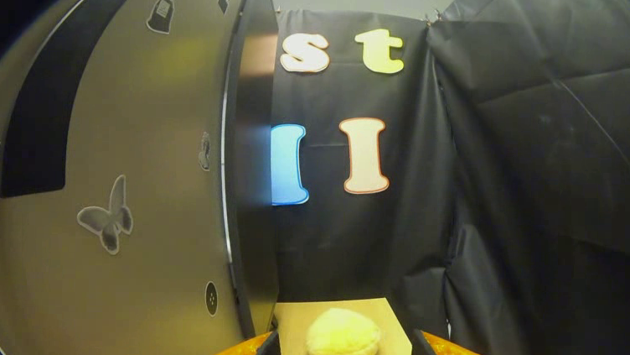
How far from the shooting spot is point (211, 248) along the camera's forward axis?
28.9 cm

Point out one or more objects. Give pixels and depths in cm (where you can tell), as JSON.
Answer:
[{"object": "long dark handle", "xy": [59, 84]}, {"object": "yellow puff", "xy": [343, 338], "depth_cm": 43.3}]

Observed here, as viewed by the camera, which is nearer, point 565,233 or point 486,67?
point 565,233

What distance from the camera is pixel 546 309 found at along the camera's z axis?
0.384m

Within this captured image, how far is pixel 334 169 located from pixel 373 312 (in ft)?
1.764

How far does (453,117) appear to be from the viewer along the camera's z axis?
0.863 meters

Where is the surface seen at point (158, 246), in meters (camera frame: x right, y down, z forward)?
(-0.126, 0.054, 0.178)

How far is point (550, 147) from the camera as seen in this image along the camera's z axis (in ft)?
1.359

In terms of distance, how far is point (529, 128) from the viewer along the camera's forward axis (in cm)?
47.7

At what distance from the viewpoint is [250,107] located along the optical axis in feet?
1.404

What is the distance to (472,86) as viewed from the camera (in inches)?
27.71

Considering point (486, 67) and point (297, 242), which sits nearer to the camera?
point (486, 67)

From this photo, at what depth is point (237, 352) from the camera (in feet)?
0.320

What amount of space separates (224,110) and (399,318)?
0.959m

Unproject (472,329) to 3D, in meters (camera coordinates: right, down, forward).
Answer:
(0.520, 0.553, 0.630)

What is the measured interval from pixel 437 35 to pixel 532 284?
1.111 m

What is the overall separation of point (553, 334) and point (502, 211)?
422 millimetres

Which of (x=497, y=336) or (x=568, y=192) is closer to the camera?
(x=568, y=192)
